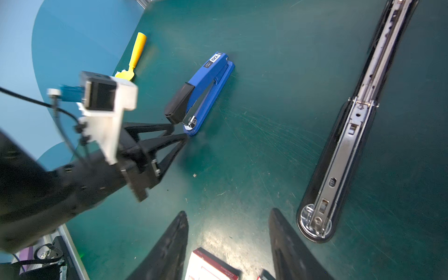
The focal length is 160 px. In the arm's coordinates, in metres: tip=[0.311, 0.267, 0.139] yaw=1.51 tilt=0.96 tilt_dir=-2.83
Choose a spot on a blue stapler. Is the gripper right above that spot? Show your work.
Blue stapler: pixel (187, 109)
Where the gripper would land: (270, 208)
Error right in the image ≈ -0.100 m
Error up in the image ≈ 0.132 m
Image right, in the arm's axes = (cos(yaw), sin(yaw)) = (cos(1.51), sin(1.51)) = (0.061, 0.998)
Image up, in the arm's axes = (-sin(yaw), cos(yaw)) = (-0.998, 0.061)
Move = error right · image right + error up · image up = -0.100 · (0.061, 0.998) + 0.132 · (-0.998, 0.061) = (-0.138, -0.092) m
New position = tip + move = (0.311, 0.267) + (-0.138, -0.092) = (0.173, 0.175) m
Length of the move = √((-0.138)² + (-0.092)²) = 0.166 m
Lined up (within 0.02 m)? 0.166 ≥ 0.02, so no
